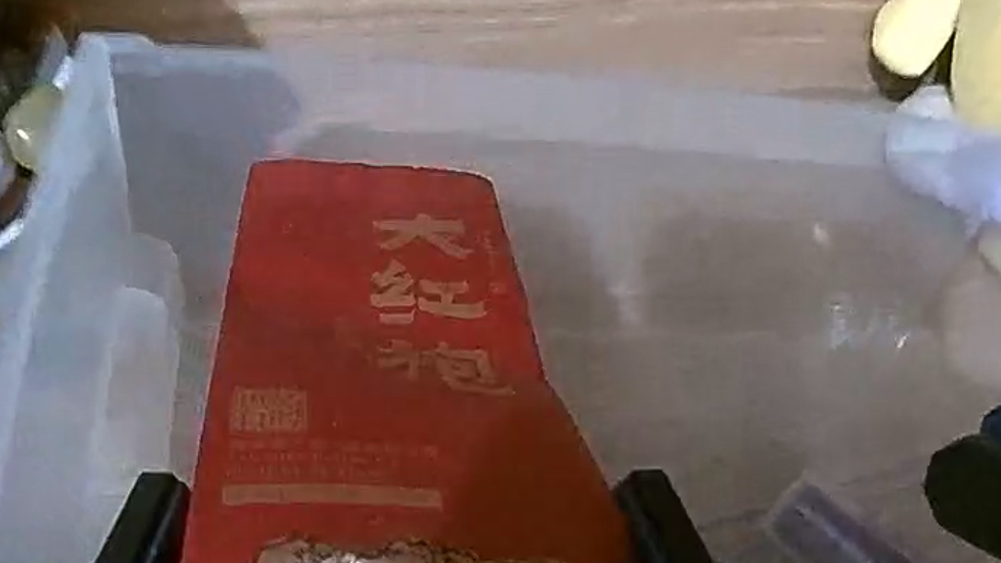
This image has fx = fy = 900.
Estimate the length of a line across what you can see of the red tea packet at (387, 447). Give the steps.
True size ≈ 5.1 cm
Edges: (203, 436), (592, 461)
Size in pixels = √((592 − 203)² + (461 − 436)²) = 390 px
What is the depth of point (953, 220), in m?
0.233
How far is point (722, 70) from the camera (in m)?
0.313
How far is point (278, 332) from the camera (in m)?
0.136
